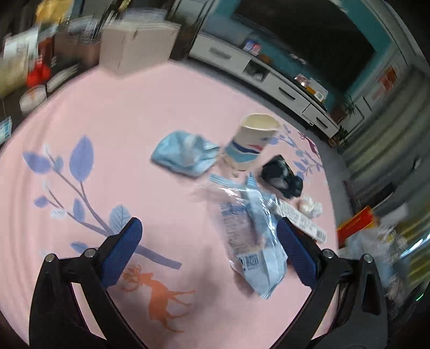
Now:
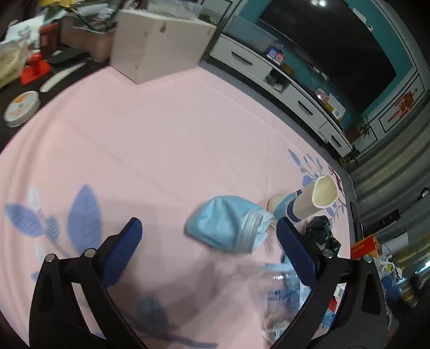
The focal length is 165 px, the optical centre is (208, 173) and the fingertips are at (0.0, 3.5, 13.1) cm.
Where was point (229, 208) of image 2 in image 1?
[178, 135]
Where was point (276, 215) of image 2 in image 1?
[227, 152]
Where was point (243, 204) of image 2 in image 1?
[189, 133]
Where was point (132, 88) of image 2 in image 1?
[118, 79]
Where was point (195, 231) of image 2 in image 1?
[157, 155]
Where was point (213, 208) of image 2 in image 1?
[169, 139]
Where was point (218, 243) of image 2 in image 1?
[174, 163]
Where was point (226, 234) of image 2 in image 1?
[176, 152]
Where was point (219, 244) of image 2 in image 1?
[175, 164]
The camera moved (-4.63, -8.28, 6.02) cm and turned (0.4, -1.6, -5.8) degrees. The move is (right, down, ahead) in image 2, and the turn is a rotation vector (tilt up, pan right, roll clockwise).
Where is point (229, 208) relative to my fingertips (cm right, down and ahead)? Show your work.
In image 1: (178, 135)
Lens distortion: small
With the camera's turn undone = (178, 135) rotated by (-0.4, 1.6, 5.8) degrees = (187, 134)
Parallax in y = 134 − 208 = -74 px
Pixels from centre = 134 − 173 = -39 px
Depth = (focal length × move down − pixels from centre × move ahead) ÷ parallax = (165 × (-8.28) − (-39) × 6.02) ÷ (-74) = (-1366.2 − (-234.78)) ÷ (-74) = -1131.42 ÷ (-74) = 15.3 cm
Right of the camera = (x − centre x) × depth ÷ focal length = (229 − 208) × 15.3 ÷ 165 = 1.9 cm
Down from the camera = (y − centre y) × depth ÷ focal length = (208 − 173) × 15.3 ÷ 165 = 3.2 cm
Offset = (right, down, depth) − fingertips = (1.9, 3.2, 15.3) − (0.0, 3.5, 13.1) = (1.9, -0.3, 2.2) cm
If I closed now, would that point be between the fingertips? no
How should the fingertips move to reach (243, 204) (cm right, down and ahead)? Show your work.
In image 1: (189, 133)
Lens distortion: small
With the camera's turn undone = (189, 133) rotated by (-0.4, 1.6, 5.8) degrees = (198, 133)
Parallax in y = 133 − 204 = -71 px
Pixels from centre = 133 − 173 = -40 px
Depth = (focal length × move down − pixels from centre × move ahead) ÷ parallax = (165 × (-8.28) − (-40) × 6.02) ÷ (-71) = (-1366.2 − (-240.8)) ÷ (-71) = -1125.4 ÷ (-71) = 15.9 cm
Right of the camera ≈ 3.5 cm
Down from the camera ≈ 3.1 cm
Offset = (right, down, depth) − fingertips = (3.5, 3.1, 15.9) − (0.0, 3.5, 13.1) = (3.5, -0.4, 2.8) cm
If I closed now, would that point be between the fingertips? no
